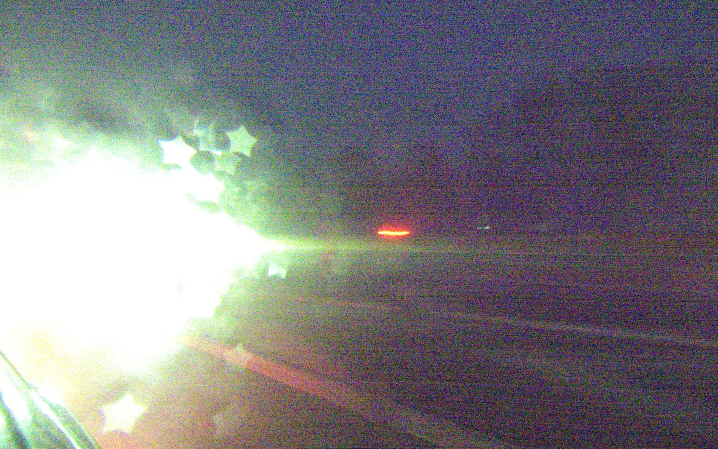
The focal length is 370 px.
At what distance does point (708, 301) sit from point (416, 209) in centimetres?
4492

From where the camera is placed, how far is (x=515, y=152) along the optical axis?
49.7m

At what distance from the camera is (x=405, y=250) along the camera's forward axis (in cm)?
1882

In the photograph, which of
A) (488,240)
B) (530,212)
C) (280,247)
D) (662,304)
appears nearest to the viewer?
(662,304)

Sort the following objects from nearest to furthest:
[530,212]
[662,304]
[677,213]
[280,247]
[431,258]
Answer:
[662,304] < [431,258] < [280,247] < [677,213] < [530,212]

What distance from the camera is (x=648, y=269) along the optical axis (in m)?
9.64

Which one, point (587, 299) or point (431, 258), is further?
point (431, 258)

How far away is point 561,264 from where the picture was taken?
11639 millimetres

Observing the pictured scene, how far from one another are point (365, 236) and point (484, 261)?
8916 millimetres

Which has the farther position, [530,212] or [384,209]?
[530,212]

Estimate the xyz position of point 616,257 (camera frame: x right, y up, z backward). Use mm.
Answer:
(9140, -1155, -12990)

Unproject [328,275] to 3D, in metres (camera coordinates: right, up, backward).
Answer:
(-0.72, -1.46, -10.74)

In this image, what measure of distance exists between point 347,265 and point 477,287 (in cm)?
584

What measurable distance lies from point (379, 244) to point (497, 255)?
7.06 metres

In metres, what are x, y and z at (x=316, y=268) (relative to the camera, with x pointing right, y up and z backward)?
(-1.25, -1.47, -12.55)

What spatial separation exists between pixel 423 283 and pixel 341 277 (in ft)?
7.90

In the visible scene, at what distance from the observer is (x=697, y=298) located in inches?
260

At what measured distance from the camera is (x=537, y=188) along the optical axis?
5168 cm

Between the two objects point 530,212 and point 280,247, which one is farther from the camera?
point 530,212

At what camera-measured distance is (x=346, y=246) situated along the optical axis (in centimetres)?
2145

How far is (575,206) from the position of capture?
48.5m

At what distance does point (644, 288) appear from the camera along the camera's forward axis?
7440 mm

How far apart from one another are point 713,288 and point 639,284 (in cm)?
119
